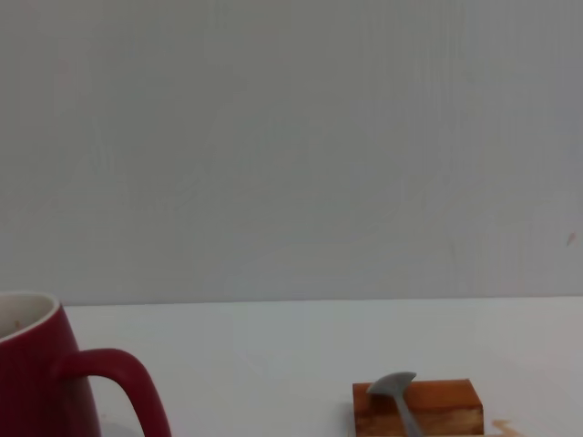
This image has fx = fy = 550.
The camera sees point (367, 159) at a depth of 42 cm.
Looking through the camera, point (163, 294) is about 48 cm away.
From where the picture was taken, point (423, 167) is about 42 cm away.
The distance between the camera and point (240, 248) comes out to 46 cm.
